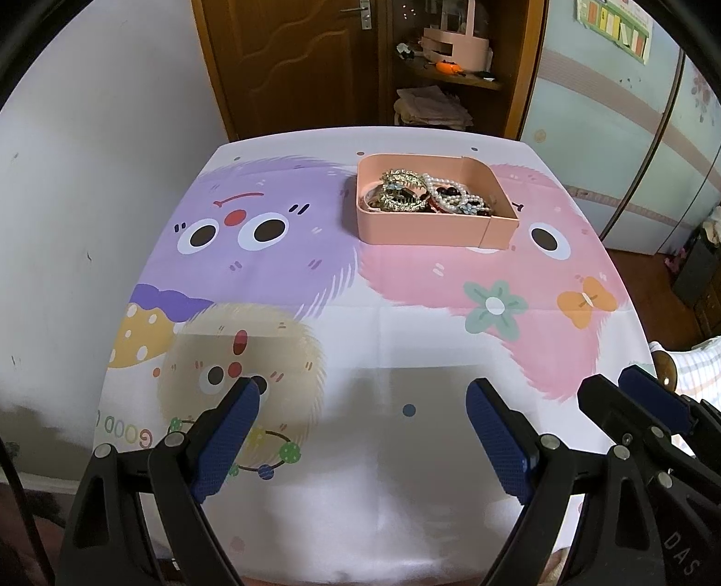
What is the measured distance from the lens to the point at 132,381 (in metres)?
0.223

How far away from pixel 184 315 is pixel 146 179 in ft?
2.918

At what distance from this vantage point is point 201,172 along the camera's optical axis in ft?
1.454

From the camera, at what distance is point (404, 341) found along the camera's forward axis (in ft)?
0.810

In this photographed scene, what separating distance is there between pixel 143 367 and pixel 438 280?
0.331 metres

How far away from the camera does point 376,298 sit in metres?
0.274

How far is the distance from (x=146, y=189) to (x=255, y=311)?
0.934 m

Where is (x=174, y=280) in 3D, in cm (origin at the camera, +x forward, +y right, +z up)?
(29.8, -22.9, 1.7)

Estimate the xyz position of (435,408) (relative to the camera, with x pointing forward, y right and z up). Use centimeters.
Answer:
(21.1, 6.0, -9.2)

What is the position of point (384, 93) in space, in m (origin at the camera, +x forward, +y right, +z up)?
(1.191, 0.122, 1.023)

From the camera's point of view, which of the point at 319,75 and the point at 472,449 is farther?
the point at 319,75

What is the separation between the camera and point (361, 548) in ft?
0.481

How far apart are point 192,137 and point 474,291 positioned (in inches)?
53.64

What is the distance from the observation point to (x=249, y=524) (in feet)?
0.508

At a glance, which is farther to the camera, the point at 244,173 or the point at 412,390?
the point at 244,173

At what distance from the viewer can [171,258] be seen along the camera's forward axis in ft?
1.056

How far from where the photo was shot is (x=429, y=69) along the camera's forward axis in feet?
2.283

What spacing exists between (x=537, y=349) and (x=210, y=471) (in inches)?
10.90

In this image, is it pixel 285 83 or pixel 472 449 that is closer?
pixel 472 449

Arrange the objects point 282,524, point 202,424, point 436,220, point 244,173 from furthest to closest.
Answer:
point 244,173 > point 436,220 > point 282,524 > point 202,424

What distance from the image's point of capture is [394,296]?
0.275 m

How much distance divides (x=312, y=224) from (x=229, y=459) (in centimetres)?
29.8

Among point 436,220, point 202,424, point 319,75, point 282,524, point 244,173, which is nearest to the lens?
point 202,424
